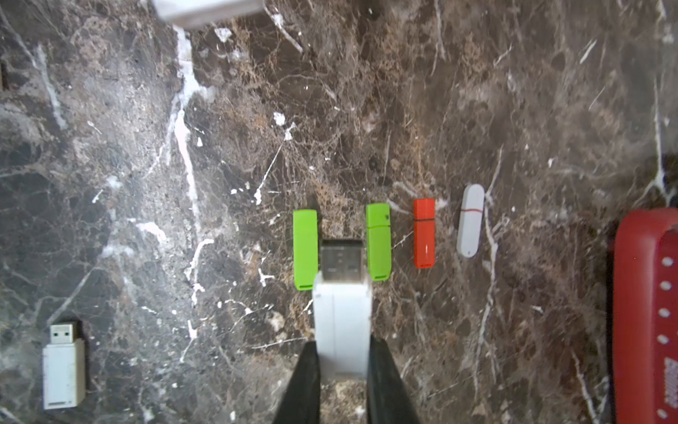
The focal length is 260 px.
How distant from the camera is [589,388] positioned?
0.916 ft

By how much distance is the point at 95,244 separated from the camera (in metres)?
0.178

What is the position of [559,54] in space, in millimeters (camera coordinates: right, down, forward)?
(206, -136, 230)

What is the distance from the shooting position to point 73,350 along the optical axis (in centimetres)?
17.6

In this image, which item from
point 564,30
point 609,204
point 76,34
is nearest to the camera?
point 76,34

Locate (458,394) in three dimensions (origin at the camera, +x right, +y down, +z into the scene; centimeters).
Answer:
(11.5, 16.4, 24.6)

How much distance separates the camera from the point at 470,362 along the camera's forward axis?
24.5 cm

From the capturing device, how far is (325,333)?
0.084 metres

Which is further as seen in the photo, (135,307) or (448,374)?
(448,374)

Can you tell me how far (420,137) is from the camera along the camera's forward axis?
21.3 cm

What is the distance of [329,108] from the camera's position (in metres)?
0.196

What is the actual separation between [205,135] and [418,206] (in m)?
0.170

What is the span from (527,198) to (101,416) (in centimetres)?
38.4

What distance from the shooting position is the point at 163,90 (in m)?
0.175

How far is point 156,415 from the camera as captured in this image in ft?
0.644

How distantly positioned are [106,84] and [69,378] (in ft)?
0.602

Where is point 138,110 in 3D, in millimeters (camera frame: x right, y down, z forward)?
(-134, -63, 174)

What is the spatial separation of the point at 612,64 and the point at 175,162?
402mm

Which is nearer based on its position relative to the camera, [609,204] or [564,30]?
[564,30]

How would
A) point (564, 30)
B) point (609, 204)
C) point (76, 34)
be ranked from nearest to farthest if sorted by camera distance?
point (76, 34) < point (564, 30) < point (609, 204)

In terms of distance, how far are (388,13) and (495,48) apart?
0.100 metres

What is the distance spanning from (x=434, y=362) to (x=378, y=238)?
0.128 metres

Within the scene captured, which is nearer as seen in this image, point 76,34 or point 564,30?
point 76,34
